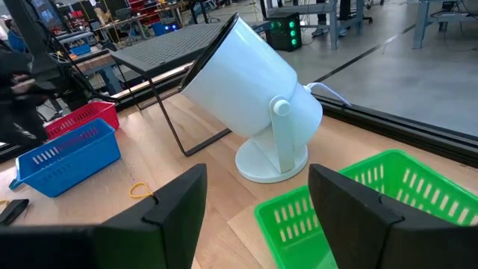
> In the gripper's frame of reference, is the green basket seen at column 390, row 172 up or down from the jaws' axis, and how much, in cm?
6.2 centimeters down.
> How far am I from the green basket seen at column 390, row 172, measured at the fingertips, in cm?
Approximately 18.8 centimeters.
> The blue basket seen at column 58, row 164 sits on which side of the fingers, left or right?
Left.
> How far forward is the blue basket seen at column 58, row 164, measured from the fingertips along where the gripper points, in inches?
Approximately 9.6 inches.
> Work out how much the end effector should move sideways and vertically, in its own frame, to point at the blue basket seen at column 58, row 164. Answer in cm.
29.6 centimeters left; 12.4 centimeters down.
